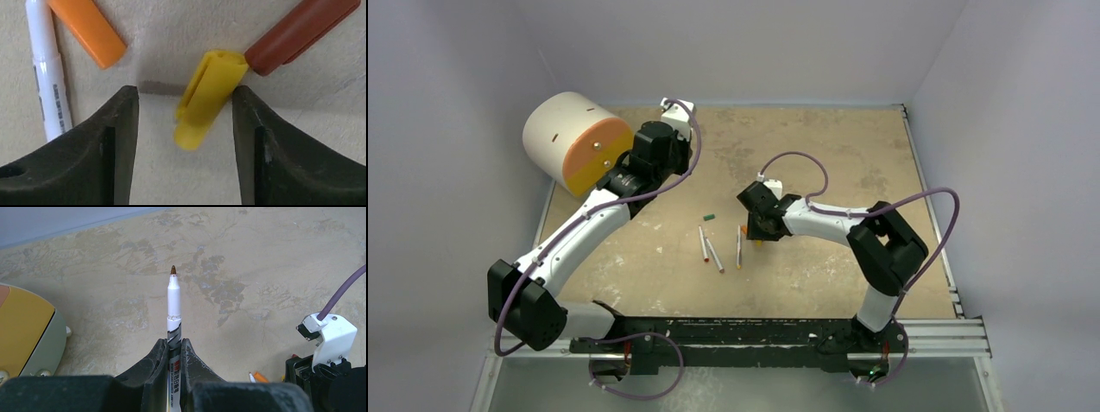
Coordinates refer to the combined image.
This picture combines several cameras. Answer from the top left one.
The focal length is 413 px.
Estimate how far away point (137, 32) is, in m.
0.14
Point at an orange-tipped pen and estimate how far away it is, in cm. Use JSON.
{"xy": [46, 60], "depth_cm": 14.7}
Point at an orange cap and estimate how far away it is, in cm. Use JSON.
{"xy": [86, 22], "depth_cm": 13.7}
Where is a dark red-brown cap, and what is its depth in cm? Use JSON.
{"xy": [304, 19], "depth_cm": 12.6}
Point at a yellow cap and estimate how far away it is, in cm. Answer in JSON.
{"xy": [209, 95], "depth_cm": 14.6}
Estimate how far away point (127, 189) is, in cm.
11.5
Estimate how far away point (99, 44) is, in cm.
13.9
